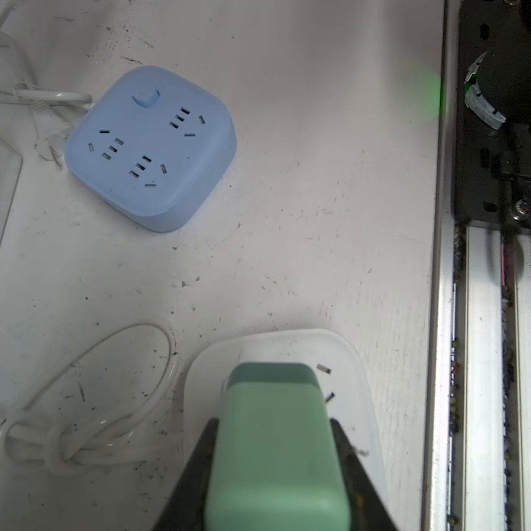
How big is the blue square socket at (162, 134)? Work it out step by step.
Actual size ~ 9.7 cm
Edges: (109, 202), (200, 88)
Size in the image = sqrt((200 - 109)**2 + (202 - 88)**2) = 146 px
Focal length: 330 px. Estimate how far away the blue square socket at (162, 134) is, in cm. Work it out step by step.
Depth = focal length * actual size / size in the image = 330 * 9.7 / 146 = 21.9 cm
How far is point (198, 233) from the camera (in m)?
0.231
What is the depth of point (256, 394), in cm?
7.9
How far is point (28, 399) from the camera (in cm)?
20.3
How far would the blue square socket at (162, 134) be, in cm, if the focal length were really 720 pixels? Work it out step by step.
Depth = focal length * actual size / size in the image = 720 * 9.7 / 146 = 47.8 cm
